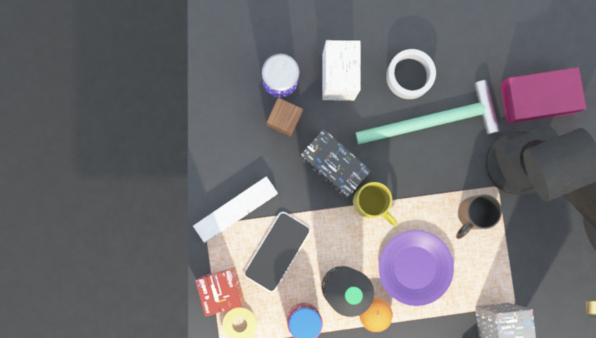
what is distance of the jar at pixel [304, 321] to the camera
Answer: 1.97 metres
From where this photo was taken, how far away is the box at pixel [341, 70]?
Answer: 1.97 metres
From the camera, how far is the mug at pixel [478, 213]?
Answer: 2.11 metres
Which is more close to camera, the point at [39, 69] or the point at [333, 274]?
Answer: The point at [333, 274]
Need the closer of the point at [240, 310] and the point at [172, 183] to the camera.
Answer: The point at [240, 310]
